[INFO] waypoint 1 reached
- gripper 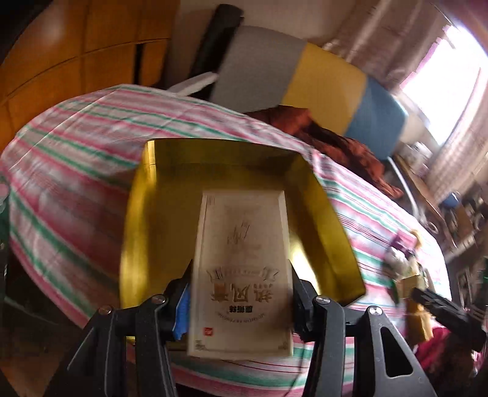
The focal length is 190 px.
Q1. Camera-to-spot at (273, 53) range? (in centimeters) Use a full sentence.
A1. The distance between the camera and the spot at (273, 53) comes out to 68.8cm.

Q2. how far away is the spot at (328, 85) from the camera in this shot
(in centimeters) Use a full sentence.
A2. The spot at (328, 85) sits 72.7cm from the camera.

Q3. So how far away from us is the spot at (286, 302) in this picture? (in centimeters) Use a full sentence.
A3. From the lens, the spot at (286, 302) is about 8.4cm away.

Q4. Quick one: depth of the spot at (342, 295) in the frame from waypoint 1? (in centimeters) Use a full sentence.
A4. The distance between the camera and the spot at (342, 295) in the frame from waypoint 1 comes out to 22.9cm.

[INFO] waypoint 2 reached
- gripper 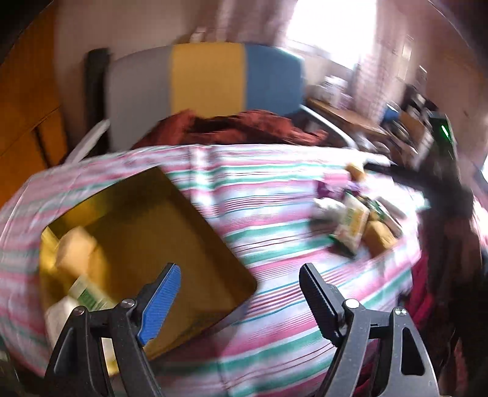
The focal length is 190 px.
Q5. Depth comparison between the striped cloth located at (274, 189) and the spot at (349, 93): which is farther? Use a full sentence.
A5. Of the striped cloth located at (274, 189) and the spot at (349, 93), the camera is farther from the spot at (349, 93).

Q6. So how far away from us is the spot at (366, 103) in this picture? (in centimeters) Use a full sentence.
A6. The picture puts the spot at (366, 103) at a depth of 111.3cm.

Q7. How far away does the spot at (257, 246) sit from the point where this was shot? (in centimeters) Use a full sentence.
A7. From the viewpoint of this photo, the spot at (257, 246) is 28.0cm away.

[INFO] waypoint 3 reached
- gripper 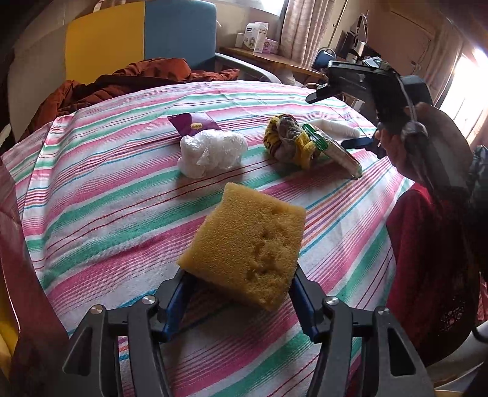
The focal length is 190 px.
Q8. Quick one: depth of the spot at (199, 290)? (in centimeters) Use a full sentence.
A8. The distance between the lens and the spot at (199, 290) is 11.5cm.

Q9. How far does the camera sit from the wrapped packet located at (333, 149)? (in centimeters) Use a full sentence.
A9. From the viewpoint of this photo, the wrapped packet located at (333, 149) is 19.9cm away.

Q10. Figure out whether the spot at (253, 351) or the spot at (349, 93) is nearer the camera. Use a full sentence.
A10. Out of the spot at (349, 93) and the spot at (253, 351), closest to the camera is the spot at (253, 351).

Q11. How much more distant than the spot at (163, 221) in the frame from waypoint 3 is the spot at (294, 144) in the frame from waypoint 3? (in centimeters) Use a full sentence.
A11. How much farther the spot at (294, 144) in the frame from waypoint 3 is than the spot at (163, 221) in the frame from waypoint 3 from the camera: 5.1cm.

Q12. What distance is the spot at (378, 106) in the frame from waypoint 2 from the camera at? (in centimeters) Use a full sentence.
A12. The spot at (378, 106) in the frame from waypoint 2 lies at roughly 111.5cm from the camera.

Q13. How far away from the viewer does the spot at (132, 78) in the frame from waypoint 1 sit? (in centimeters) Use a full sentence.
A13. The spot at (132, 78) in the frame from waypoint 1 is at a depth of 75.3cm.

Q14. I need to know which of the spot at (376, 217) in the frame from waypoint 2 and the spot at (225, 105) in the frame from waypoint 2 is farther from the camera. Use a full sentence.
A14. When the spot at (376, 217) in the frame from waypoint 2 and the spot at (225, 105) in the frame from waypoint 2 are compared by camera distance, the farther is the spot at (225, 105) in the frame from waypoint 2.

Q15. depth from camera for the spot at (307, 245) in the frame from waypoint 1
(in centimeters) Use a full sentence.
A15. The spot at (307, 245) in the frame from waypoint 1 lies at roughly 27.8cm from the camera.

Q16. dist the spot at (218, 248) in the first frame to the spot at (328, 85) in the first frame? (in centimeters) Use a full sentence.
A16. Going straight from the spot at (218, 248) in the first frame to the spot at (328, 85) in the first frame covers 103.8cm.

